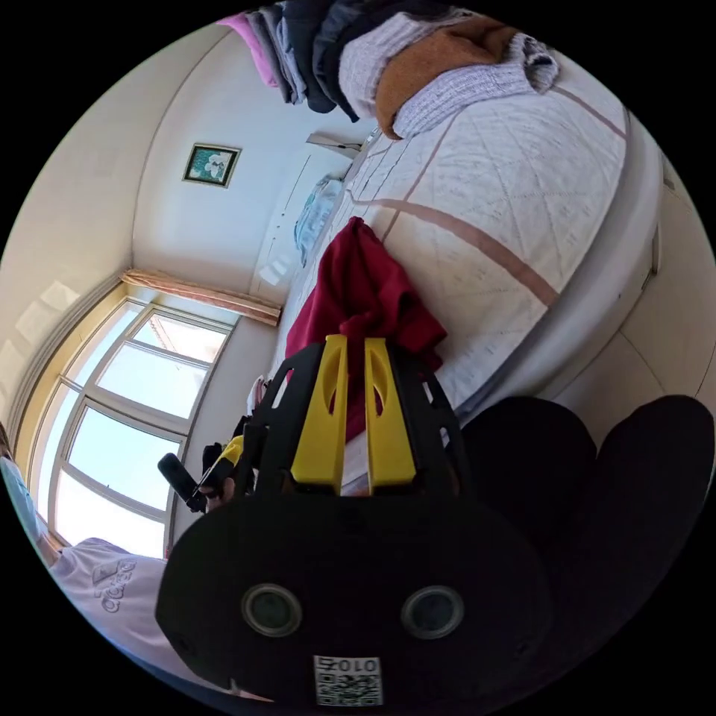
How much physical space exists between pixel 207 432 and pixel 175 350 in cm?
108.1

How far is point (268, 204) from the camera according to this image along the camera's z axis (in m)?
1.593

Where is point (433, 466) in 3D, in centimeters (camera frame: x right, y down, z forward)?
(2.5, 3.3, 6.2)

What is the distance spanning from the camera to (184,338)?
1817mm

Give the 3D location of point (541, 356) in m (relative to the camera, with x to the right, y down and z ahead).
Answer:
(0.141, -0.006, 0.124)

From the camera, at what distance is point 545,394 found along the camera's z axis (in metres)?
0.148

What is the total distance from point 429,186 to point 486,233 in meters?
0.090

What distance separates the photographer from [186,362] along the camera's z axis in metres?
1.617

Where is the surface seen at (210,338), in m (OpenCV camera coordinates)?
(-1.668, -0.302, 2.004)

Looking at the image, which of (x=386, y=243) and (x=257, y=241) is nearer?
(x=386, y=243)

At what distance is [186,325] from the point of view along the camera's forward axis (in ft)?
6.339

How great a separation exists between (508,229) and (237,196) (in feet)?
8.077

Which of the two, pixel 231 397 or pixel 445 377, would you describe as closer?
pixel 445 377

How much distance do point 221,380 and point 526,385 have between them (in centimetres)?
197.7

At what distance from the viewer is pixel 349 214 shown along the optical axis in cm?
50.7

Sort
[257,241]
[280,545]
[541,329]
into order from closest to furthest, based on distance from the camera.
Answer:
[280,545], [541,329], [257,241]

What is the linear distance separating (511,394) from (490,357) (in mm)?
58

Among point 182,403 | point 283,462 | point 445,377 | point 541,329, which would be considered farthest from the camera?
point 182,403

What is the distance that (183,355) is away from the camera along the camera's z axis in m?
1.642

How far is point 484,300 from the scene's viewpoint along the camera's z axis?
0.402ft

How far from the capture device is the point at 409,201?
0.572 feet

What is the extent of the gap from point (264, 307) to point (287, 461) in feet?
8.003

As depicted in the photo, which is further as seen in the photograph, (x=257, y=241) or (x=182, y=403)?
(x=257, y=241)
